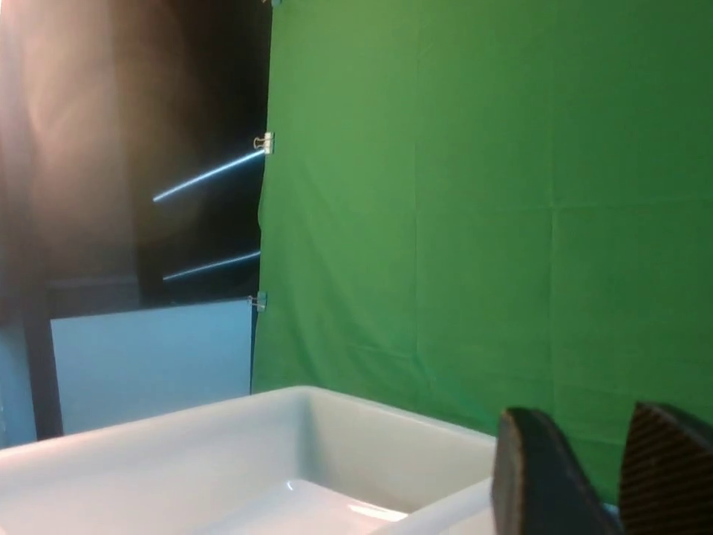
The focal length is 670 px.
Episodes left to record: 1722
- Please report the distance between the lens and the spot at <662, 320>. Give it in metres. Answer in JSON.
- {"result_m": 0.655}
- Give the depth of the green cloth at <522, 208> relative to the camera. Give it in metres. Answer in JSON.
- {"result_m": 0.760}
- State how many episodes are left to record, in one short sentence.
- There are 1722 episodes left to record.
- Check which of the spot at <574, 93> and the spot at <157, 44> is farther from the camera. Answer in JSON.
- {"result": "spot at <157, 44>"}
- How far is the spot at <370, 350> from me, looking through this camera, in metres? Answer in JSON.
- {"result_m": 0.927}
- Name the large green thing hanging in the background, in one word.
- Cloth
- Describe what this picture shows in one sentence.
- A white open container sits in front of a hanging green cloth, with a dark, reflective area at the left and dark gripper fingers at the lower right.
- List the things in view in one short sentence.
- There is a green cloth, metal clips, a white container, a pale panel and dark gripper fingers.
